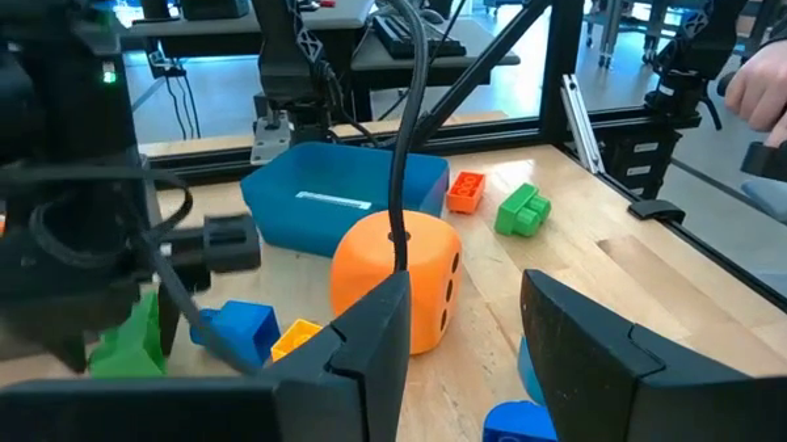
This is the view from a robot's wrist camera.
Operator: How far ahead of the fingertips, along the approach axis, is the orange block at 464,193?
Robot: That'd be 36.4 cm.
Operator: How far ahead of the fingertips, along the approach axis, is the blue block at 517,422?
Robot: That'd be 8.2 cm.
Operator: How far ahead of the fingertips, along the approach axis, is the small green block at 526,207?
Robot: That'd be 32.4 cm.
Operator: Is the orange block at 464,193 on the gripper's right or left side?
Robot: For the orange block at 464,193, it's right.
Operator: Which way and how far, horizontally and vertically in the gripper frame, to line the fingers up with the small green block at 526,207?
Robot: Move the gripper 9.7 cm right and 9.4 cm down.
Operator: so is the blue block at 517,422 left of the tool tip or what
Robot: no
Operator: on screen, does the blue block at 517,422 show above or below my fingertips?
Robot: In the image, the blue block at 517,422 is below the fingertips.
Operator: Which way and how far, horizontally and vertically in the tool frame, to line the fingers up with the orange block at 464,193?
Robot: Aligning the claw with the orange block at 464,193 in the gripper frame takes 3.6 cm right and 9.1 cm down.
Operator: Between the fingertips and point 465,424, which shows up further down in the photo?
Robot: Point 465,424 is further down in the photo.
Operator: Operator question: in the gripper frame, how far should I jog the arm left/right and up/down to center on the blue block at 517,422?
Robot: The alignment correction needed for the blue block at 517,422 in the gripper's own frame is 4.1 cm right and 13.3 cm down.
